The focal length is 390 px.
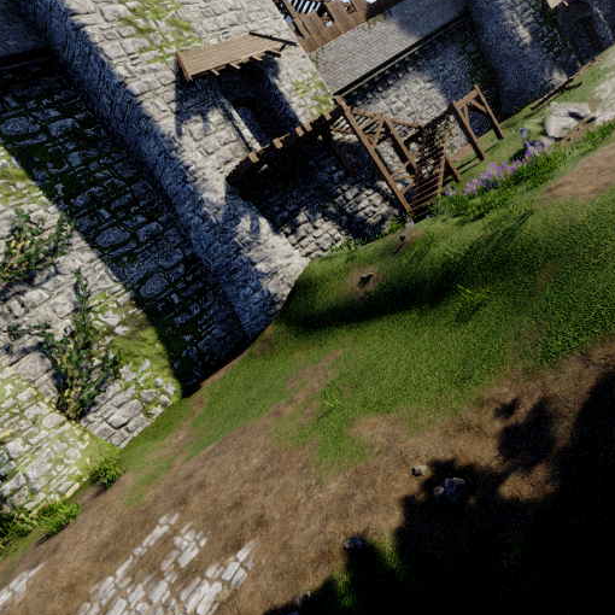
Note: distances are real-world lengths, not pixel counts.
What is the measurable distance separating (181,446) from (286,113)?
14865 millimetres

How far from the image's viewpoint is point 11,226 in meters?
13.7

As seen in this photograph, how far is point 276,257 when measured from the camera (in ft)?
49.9

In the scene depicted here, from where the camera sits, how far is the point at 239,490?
7.58 metres

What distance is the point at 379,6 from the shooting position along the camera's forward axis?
79.2 feet

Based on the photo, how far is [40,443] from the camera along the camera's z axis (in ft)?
40.4

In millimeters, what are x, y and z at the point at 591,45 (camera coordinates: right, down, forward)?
(21126, -19529, 27270)

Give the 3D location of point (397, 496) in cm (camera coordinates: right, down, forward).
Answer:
(117, 242, 506)

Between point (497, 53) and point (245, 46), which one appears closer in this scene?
point (245, 46)

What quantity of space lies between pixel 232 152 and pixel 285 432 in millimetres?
11709

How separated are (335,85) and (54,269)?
17.8 meters

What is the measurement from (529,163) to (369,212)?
886cm

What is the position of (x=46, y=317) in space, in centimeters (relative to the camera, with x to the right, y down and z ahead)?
(-915, 32, 1386)

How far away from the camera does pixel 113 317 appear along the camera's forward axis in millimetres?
15017

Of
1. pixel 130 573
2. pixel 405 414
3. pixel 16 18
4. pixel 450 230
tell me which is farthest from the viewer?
pixel 16 18

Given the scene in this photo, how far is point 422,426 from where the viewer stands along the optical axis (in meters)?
6.04

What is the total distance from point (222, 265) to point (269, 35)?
11.6m

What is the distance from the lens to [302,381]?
10.8 metres

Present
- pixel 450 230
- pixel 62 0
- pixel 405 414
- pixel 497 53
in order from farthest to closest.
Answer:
1. pixel 497 53
2. pixel 62 0
3. pixel 450 230
4. pixel 405 414

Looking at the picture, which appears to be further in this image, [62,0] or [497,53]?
[497,53]

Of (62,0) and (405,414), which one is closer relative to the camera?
(405,414)

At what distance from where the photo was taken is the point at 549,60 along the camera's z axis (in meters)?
25.6

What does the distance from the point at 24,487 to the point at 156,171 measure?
37.4 ft
